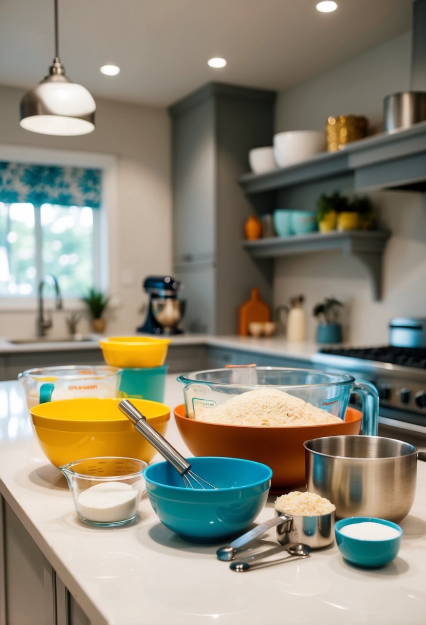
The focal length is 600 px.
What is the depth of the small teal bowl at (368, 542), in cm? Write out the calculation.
Opposite edges: (335, 536), (402, 536)
Real size ≈ 8.0 cm
Size in pixels = 402 - 335 = 67 px
Distance from the camera = focal length * real size / size in pixels = 600 * 8.0 / 67 = 71.6 cm
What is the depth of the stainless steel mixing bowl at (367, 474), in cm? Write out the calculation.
Opposite edges: (305, 477), (417, 477)
Real size ≈ 14.9 cm
Size in pixels = 417 - 305 = 112 px
Distance from the camera = focal length * real size / size in pixels = 600 * 14.9 / 112 = 79.8 cm
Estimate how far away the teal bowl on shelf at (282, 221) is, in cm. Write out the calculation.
Opposite edges: (282, 209), (282, 237)
Real size ≈ 17.0 cm
Size in pixels = 237 - 209 = 28 px
Distance from the camera = focal length * real size / size in pixels = 600 * 17.0 / 28 = 364.3 cm
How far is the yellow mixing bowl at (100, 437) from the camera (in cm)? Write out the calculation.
Opposite edges: (33, 428), (169, 421)
Real size ≈ 23.1 cm
Size in pixels = sqrt((169 - 33)^2 + (428 - 421)^2) = 136 px
Distance from the camera = focal length * real size / size in pixels = 600 * 23.1 / 136 = 101.9 cm
